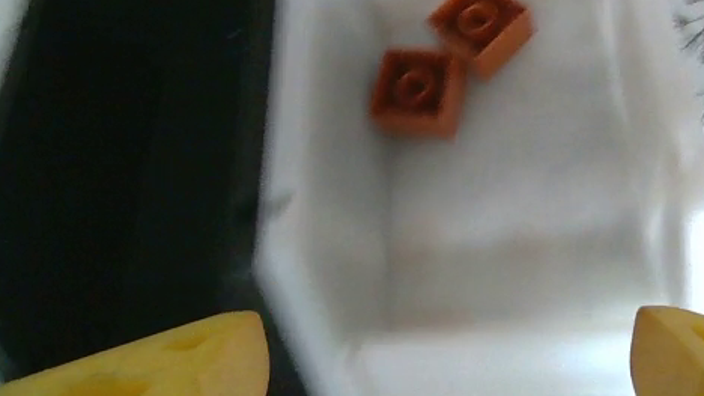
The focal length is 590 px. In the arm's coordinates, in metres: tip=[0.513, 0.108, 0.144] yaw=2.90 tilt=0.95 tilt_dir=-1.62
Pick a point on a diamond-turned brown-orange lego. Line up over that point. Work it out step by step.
Diamond-turned brown-orange lego: at (479, 24)
Going straight down, the gripper lands at: (530, 376)
Error right in the image ≈ -0.011 m
Error up in the image ≈ 0.137 m
Image right, in the arm's axes = (cos(yaw), sin(yaw)) = (cos(2.90), sin(2.90)) = (-0.971, 0.239)
Image up, in the arm's axes = (-sin(yaw), cos(yaw)) = (-0.239, -0.971)
Move = error right * image right + error up * image up = -0.011 * (-0.971, 0.239) + 0.137 * (-0.239, -0.971) = (-0.022, -0.136) m
Goal = tip + move = (0.513, 0.108) + (-0.022, -0.136) = (0.491, -0.028) m
Length of the move = sqrt((-0.022)^2 + (-0.136)^2) = 0.138 m
Lined up to begin with (within 0.02 m)? 0.138 >= 0.02, so no
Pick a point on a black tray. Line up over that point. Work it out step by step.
Black tray: at (109, 222)
Going straight down, the gripper lands at: (530, 376)
Error right in the image ≈ -0.178 m
Error up in the image ≈ 0.069 m
Image right, in the arm's axes = (cos(yaw), sin(yaw)) = (cos(2.90), sin(2.90)) = (-0.971, 0.239)
Image up, in the arm's axes = (-sin(yaw), cos(yaw)) = (-0.239, -0.971)
Move = error right * image right + error up * image up = -0.178 * (-0.971, 0.239) + 0.069 * (-0.239, -0.971) = (0.156, -0.110) m
Goal = tip + move = (0.513, 0.108) + (0.156, -0.110) = (0.669, -0.002) m
Length of the move = sqrt(0.156^2 + (-0.110)^2) = 0.191 m
Lined up to begin with (within 0.02 m)? 0.191 >= 0.02, so no
